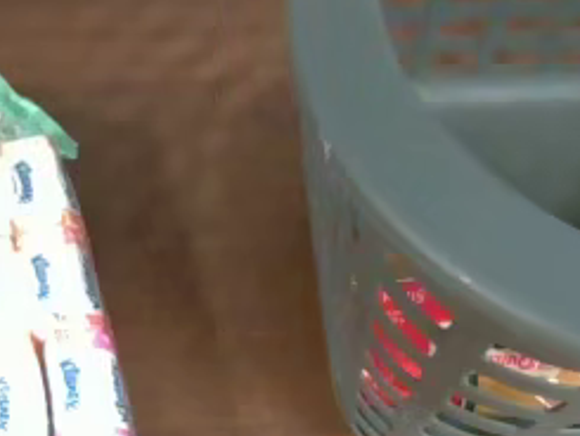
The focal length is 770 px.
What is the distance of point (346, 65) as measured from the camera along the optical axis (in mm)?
137

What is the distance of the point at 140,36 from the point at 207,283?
0.188m

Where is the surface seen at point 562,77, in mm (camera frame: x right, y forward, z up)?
(158, 470, 83)

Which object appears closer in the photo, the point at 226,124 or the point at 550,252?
the point at 550,252

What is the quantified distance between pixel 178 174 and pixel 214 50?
0.328 ft

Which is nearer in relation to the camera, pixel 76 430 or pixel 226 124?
pixel 76 430

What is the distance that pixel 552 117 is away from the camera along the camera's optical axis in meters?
0.465

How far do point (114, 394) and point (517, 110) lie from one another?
28.9 centimetres

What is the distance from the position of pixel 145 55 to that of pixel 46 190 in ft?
0.560

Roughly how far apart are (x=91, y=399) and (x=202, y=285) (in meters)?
0.116

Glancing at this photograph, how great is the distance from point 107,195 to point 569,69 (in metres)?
0.279

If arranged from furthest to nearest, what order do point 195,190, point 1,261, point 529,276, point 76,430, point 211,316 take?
1. point 195,190
2. point 211,316
3. point 1,261
4. point 76,430
5. point 529,276

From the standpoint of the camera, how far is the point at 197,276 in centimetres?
41.6

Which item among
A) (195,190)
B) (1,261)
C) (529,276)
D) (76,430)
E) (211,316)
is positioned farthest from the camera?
(195,190)

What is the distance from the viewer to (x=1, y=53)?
0.489m

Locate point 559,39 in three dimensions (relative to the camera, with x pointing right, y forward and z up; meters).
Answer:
(0.150, 0.449, 0.100)

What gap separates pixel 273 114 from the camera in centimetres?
47.8

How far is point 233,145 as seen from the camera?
464 mm

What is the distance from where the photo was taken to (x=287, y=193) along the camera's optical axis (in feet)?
1.472

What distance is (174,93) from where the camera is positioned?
482 millimetres

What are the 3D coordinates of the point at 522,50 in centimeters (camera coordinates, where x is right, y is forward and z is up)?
(13.1, 45.4, 9.5)

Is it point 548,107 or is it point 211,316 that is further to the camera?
point 548,107

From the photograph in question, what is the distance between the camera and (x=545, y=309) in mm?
113
